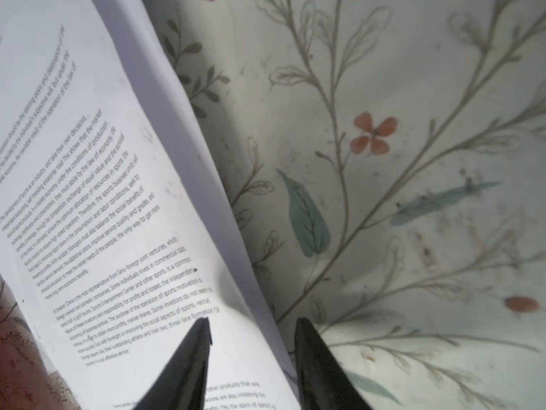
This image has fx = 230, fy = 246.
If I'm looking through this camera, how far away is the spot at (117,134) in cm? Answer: 10.0 centimeters.
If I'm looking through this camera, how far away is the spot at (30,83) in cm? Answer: 10.7 centimeters.
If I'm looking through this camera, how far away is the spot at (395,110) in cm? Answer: 7.5 centimeters.
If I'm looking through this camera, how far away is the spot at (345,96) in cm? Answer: 7.8 centimeters.
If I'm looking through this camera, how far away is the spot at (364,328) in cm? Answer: 9.8 centimeters.
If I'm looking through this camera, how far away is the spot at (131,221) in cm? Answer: 11.4 centimeters.
